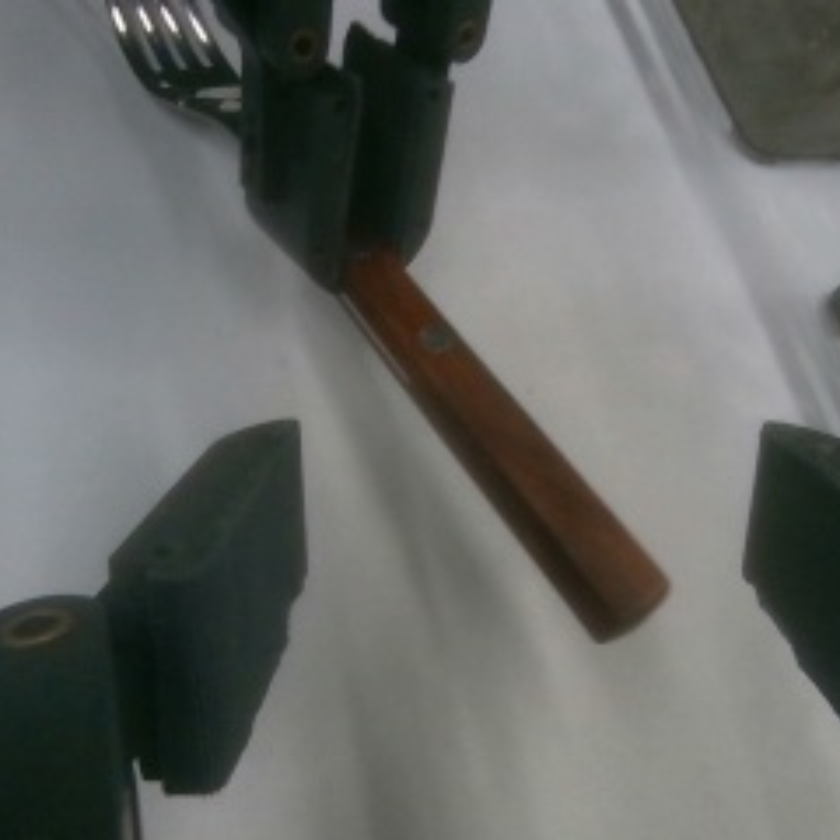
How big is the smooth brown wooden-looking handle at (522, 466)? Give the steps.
True size ≈ 8.5 cm
Opposite edges: (362, 256), (638, 618)
Size in pixels = √((638 - 362)² + (618 - 256)²) = 455 px
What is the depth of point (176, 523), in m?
0.075
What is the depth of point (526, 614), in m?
0.155
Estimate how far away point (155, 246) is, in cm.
16.5
